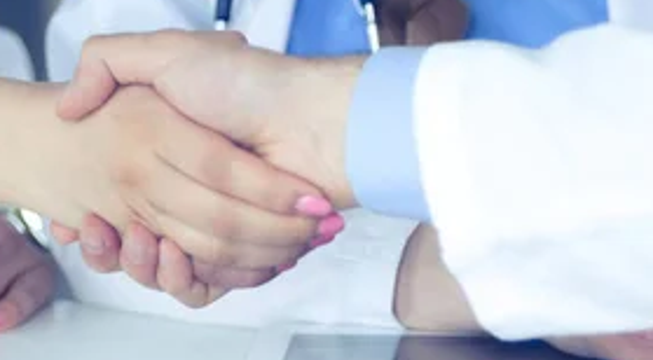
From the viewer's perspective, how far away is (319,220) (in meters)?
1.00

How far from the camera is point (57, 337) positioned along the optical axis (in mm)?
1058

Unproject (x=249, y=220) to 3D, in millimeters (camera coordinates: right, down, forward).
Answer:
(-44, 23, 1009)

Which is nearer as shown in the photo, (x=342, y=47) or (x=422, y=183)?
(x=422, y=183)

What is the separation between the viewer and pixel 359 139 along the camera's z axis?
0.87 meters

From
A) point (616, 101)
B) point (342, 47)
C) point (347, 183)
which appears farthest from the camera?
point (342, 47)

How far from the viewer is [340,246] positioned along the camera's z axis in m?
1.18

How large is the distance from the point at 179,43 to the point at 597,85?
32 cm

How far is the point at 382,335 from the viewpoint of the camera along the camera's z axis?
3.38 ft

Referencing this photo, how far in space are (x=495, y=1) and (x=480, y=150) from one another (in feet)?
1.69

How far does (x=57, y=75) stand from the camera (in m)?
1.33

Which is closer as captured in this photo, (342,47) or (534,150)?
(534,150)

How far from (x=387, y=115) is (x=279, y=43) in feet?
1.38

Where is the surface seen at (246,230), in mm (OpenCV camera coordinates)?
(-46, 29, 1016)

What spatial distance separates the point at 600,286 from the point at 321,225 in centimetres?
25

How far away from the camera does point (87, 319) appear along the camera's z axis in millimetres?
1107

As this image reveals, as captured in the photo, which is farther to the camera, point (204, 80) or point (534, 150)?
point (204, 80)

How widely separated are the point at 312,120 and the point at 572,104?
22cm

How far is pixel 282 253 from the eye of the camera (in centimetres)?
104

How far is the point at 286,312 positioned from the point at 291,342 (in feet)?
0.37

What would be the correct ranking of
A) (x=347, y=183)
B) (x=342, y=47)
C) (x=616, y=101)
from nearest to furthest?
(x=616, y=101) < (x=347, y=183) < (x=342, y=47)

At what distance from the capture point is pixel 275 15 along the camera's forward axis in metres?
1.27

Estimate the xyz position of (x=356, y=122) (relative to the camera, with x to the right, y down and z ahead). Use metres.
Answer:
(0.01, -0.03, 0.87)
